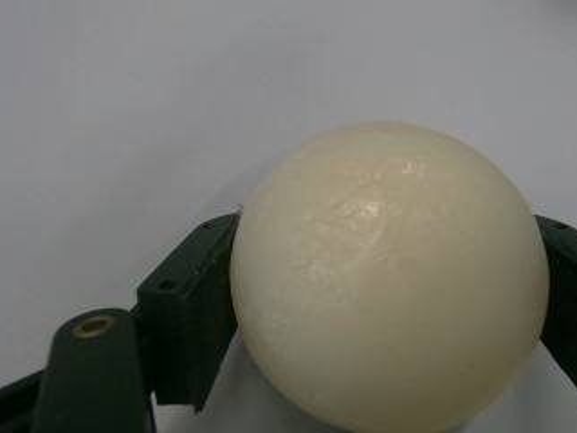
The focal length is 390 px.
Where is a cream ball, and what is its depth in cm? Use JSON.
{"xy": [392, 276], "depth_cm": 6.5}
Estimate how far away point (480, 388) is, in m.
0.066
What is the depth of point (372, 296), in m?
0.064
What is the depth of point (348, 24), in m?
0.144
